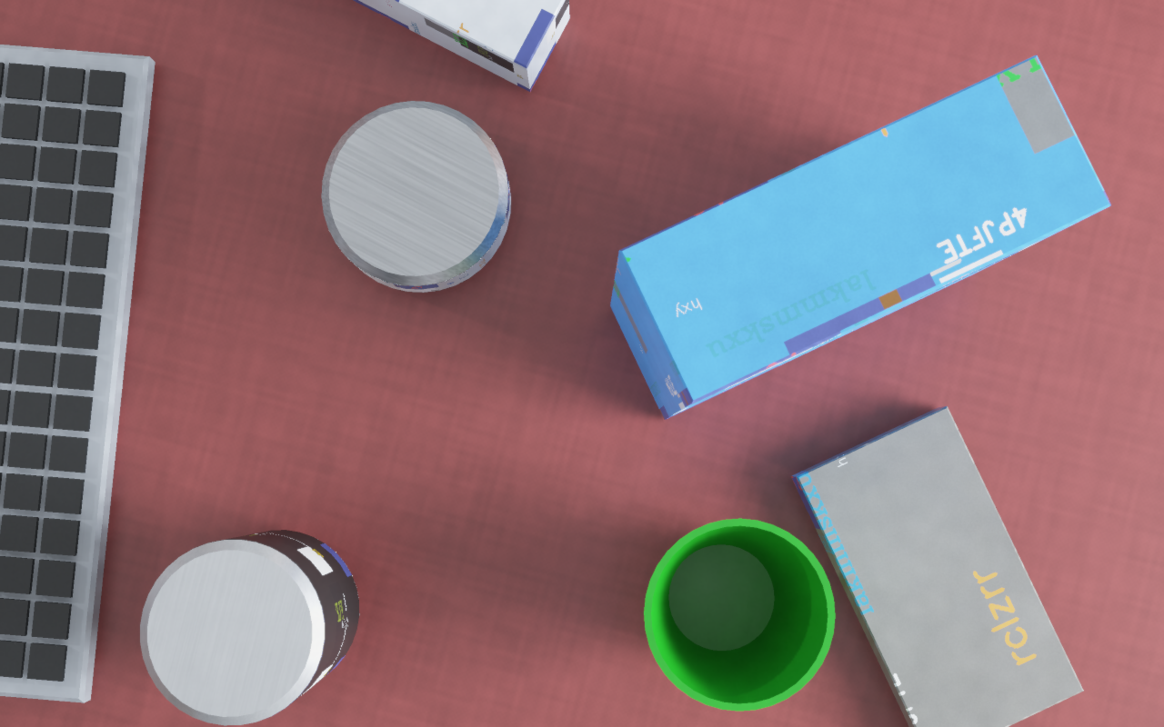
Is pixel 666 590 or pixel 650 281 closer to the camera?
pixel 650 281

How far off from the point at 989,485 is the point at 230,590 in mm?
351

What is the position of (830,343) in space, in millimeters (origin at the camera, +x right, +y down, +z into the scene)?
(117, -9, 760)

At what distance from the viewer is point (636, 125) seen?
767 mm

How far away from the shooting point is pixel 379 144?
2.400ft

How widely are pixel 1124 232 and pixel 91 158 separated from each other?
48.6cm

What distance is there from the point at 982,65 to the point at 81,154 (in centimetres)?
42.6

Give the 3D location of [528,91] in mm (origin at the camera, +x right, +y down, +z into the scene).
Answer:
(-25, -129, 767)

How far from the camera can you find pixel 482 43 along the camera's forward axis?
0.723m

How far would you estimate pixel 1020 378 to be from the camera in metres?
0.759

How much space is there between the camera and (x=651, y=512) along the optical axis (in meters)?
0.755

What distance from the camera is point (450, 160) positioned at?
73.1cm

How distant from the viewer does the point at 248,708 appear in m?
0.641

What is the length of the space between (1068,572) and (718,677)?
181 millimetres

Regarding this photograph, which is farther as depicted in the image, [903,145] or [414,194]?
[414,194]

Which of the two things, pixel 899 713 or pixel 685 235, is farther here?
pixel 899 713

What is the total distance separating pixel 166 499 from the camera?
75.6 centimetres
